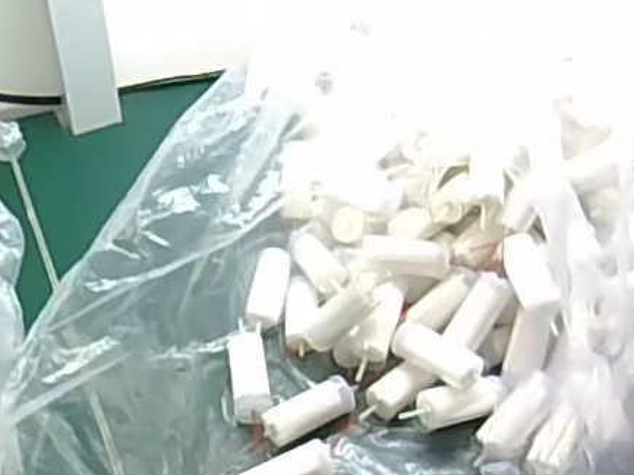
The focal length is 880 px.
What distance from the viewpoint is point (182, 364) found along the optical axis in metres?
0.480

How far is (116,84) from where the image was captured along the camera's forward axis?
68.9 centimetres

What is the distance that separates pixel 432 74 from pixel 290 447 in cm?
27.0

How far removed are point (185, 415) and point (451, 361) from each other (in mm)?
143

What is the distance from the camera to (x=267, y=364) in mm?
499

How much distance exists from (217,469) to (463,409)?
13.1 centimetres

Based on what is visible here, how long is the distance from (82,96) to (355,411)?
350 millimetres

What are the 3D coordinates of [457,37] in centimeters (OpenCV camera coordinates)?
(9.6, -13.6, 61.2)

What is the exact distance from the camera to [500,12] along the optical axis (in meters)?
0.625

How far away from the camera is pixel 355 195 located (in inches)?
21.57

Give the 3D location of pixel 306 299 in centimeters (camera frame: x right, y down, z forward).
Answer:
(-0.6, 3.8, 52.5)

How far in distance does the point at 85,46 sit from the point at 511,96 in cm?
31.8

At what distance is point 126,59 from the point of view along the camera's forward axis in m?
0.687

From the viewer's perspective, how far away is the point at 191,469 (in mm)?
437

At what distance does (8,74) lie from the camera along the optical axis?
0.704 m

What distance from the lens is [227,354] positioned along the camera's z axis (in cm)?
49.4

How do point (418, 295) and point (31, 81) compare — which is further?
point (31, 81)

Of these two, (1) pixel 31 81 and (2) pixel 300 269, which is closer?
(2) pixel 300 269

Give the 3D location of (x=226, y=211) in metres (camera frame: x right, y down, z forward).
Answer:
(-0.041, -0.011, 0.399)

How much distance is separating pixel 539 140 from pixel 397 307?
12.7 centimetres
